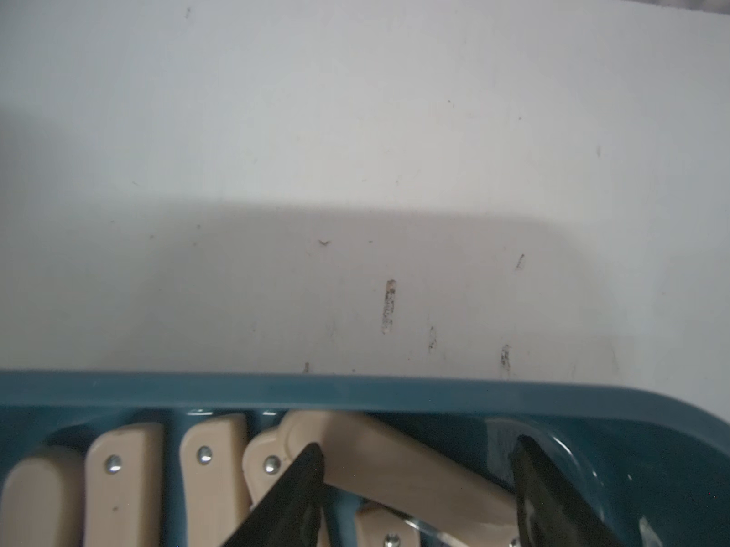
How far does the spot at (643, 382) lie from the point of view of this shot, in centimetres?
From the lens, the spot at (643, 382) is about 11.9 cm away.
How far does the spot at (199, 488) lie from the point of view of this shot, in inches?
The range from the camera to the spot at (199, 488) is 4.4 in.
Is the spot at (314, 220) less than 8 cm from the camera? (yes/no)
no
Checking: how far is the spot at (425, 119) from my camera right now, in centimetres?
The depth of the spot at (425, 119) is 14.7 cm.
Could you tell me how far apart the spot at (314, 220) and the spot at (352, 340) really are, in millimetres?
The distance from the spot at (314, 220) to the spot at (352, 340) is 52 mm.
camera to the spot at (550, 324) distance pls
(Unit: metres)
The estimated depth of the spot at (550, 324) from the camera is 0.125 m.
